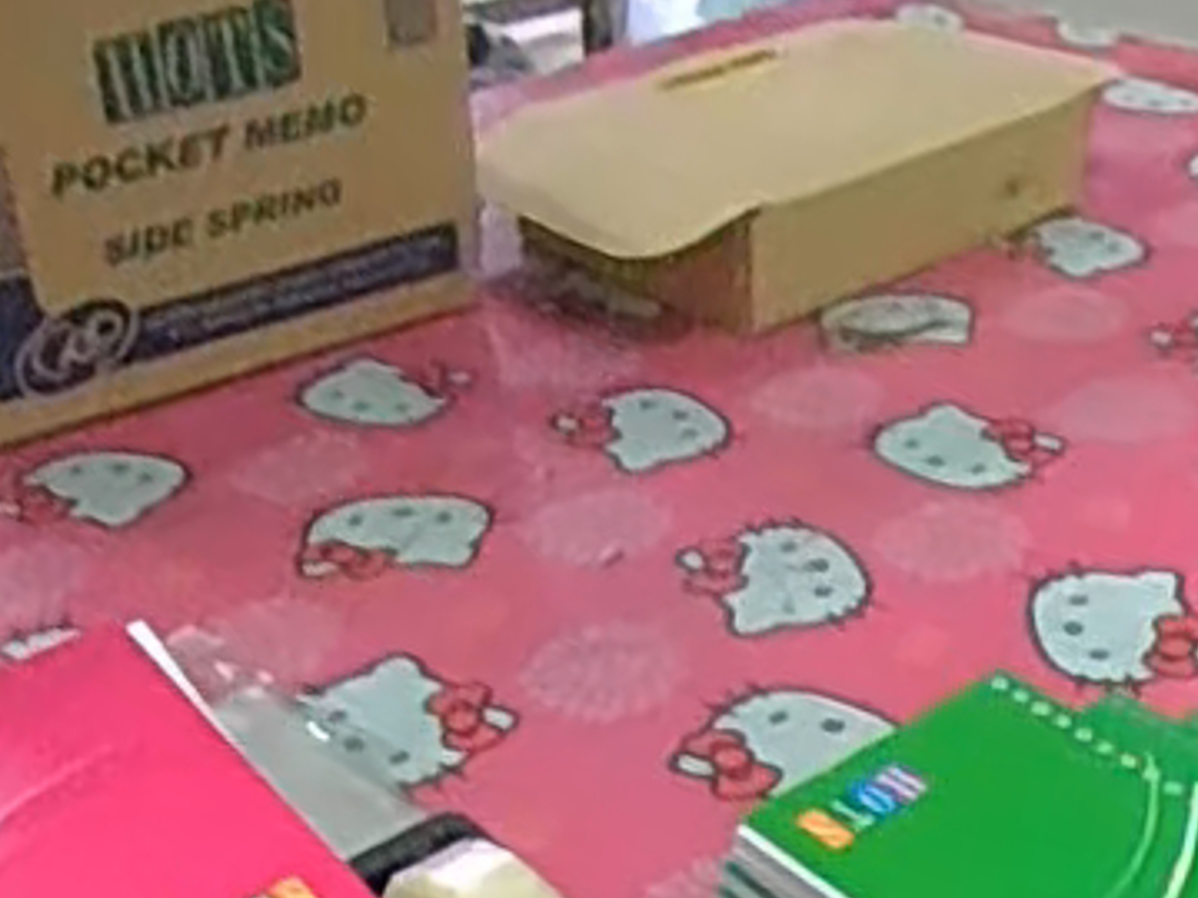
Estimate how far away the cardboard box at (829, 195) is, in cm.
115.8
